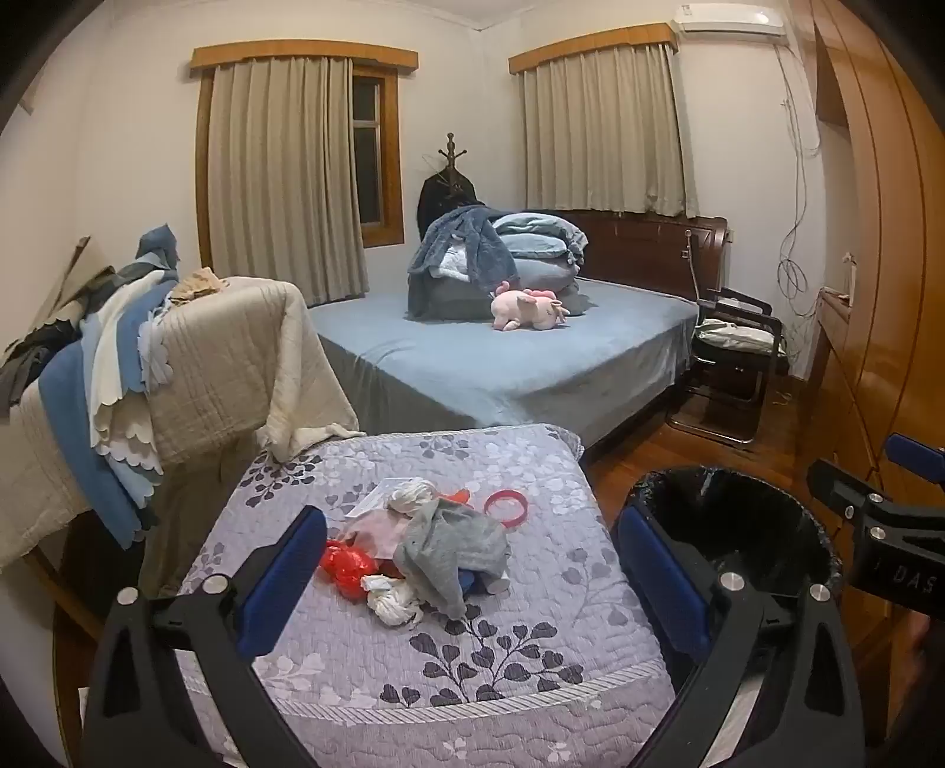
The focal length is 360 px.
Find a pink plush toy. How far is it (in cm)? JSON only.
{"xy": [539, 310], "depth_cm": 137.4}
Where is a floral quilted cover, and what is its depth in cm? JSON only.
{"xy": [549, 673], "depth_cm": 26.5}
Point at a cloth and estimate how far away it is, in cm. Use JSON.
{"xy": [447, 537], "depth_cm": 33.0}
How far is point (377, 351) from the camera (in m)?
1.271
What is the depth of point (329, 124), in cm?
189.9
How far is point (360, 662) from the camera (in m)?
0.278
